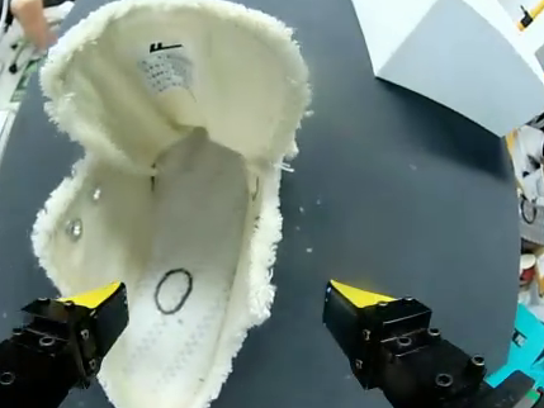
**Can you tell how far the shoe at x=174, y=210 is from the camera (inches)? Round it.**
7 inches.

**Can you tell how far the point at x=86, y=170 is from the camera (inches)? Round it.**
3 inches.

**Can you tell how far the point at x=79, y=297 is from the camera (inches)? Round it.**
3 inches.

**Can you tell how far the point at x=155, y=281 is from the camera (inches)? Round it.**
6 inches.

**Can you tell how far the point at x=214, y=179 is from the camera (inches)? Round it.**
8 inches.

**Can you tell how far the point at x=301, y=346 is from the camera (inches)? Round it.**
7 inches.

